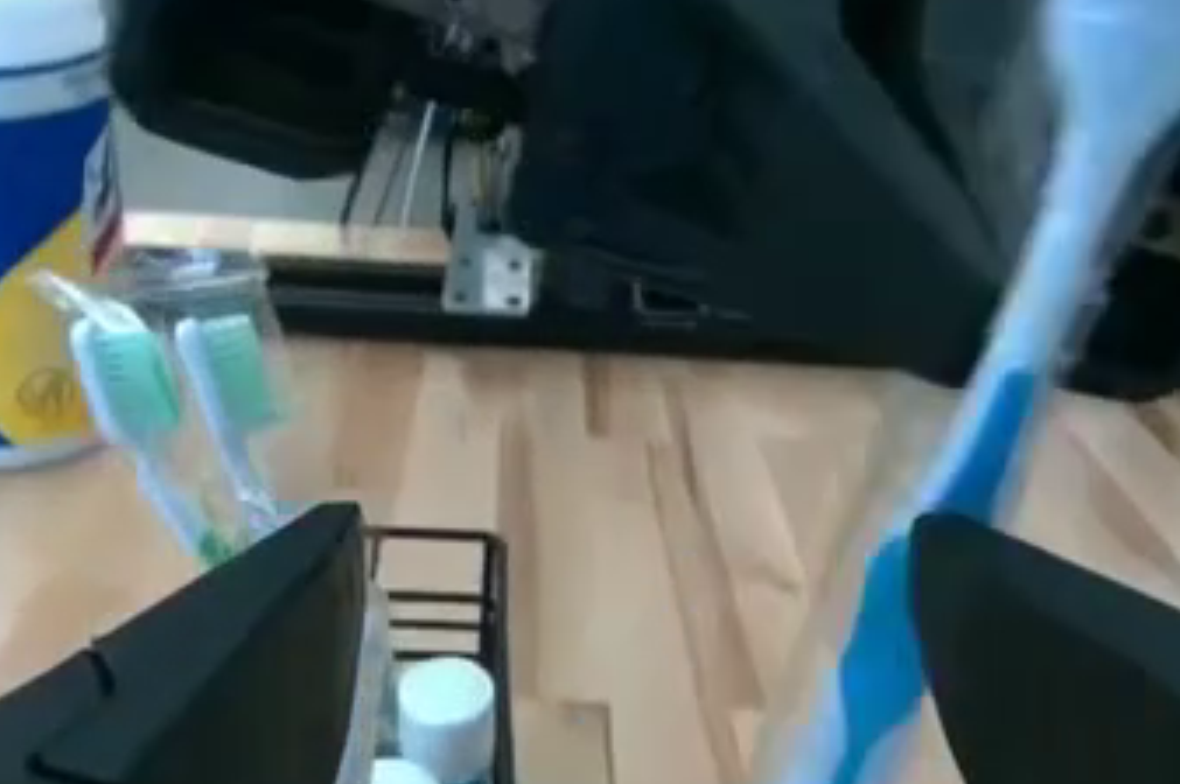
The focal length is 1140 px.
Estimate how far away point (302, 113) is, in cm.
17.4
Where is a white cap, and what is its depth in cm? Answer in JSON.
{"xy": [446, 694], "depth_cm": 34.5}
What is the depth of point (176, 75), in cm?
16.8
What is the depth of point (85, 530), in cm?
48.6
